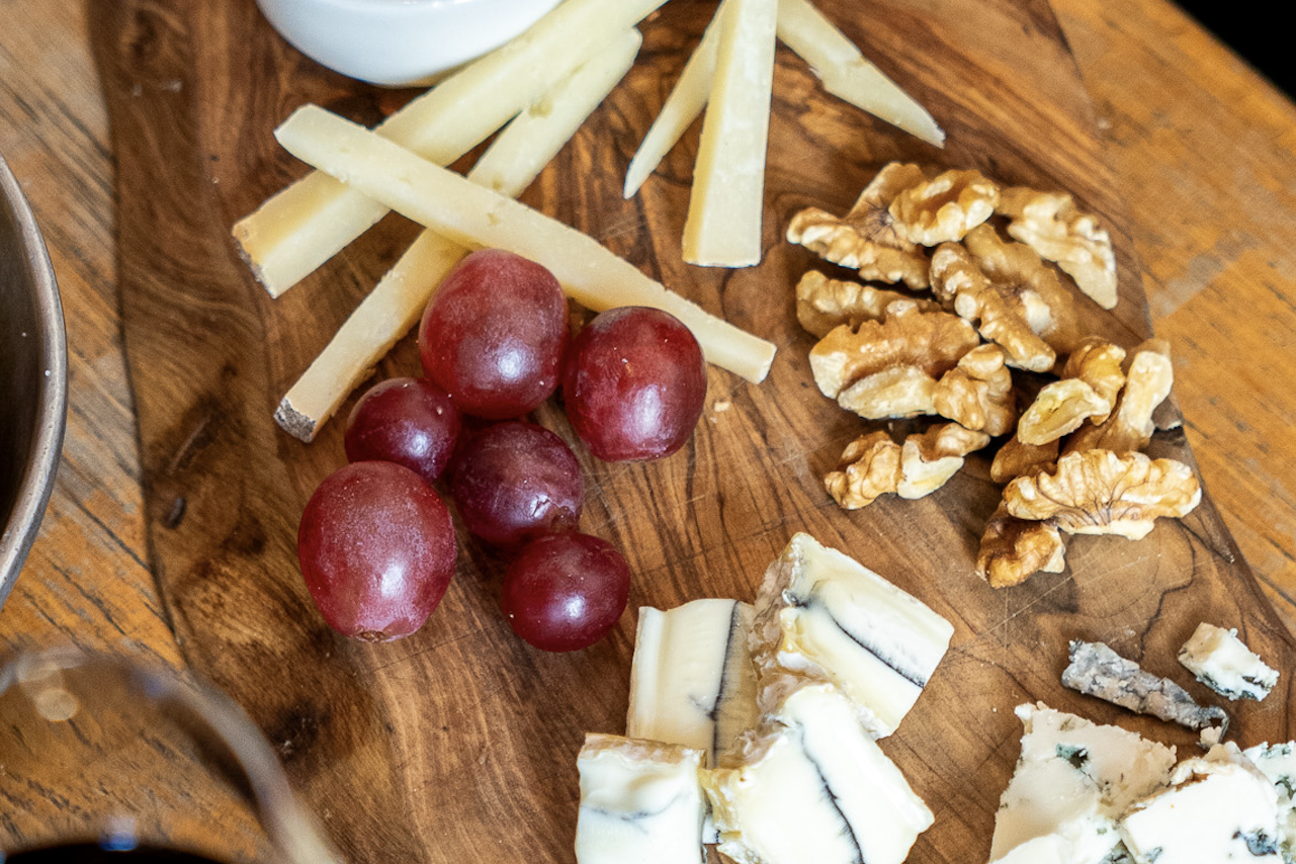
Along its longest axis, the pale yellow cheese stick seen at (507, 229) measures 9.7 centimeters.
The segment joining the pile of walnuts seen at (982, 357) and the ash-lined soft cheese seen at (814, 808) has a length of 9.2 centimeters.
